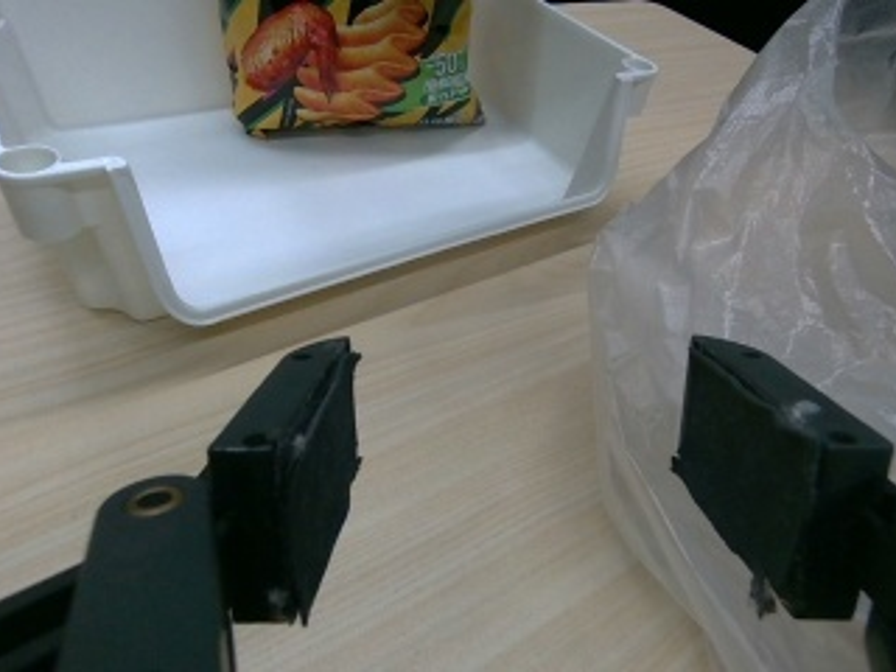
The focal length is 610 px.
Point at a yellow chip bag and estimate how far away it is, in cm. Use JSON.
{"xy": [340, 63], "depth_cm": 32.4}
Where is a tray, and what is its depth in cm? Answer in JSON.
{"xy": [203, 222], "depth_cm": 29.7}
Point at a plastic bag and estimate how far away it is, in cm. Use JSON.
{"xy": [847, 239], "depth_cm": 15.5}
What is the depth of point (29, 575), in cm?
17.6
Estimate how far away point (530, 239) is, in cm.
33.1
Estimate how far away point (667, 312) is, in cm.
17.3
